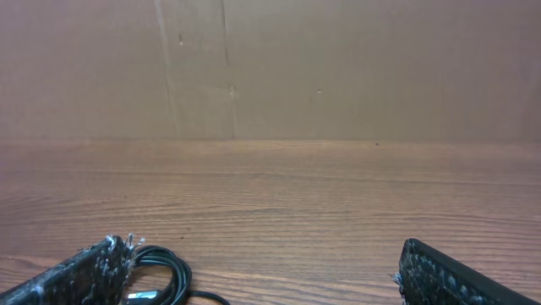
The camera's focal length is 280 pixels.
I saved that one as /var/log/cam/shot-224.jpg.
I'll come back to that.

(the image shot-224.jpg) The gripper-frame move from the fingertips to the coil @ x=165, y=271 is 0.119m left, 0.185m down and 0.156m forward.
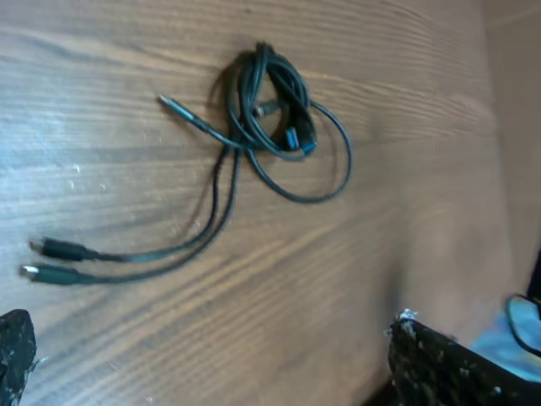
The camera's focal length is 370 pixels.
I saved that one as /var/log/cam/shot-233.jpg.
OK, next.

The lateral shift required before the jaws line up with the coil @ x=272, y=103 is 0.051m right.
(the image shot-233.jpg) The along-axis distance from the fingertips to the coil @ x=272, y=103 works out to 0.272m.
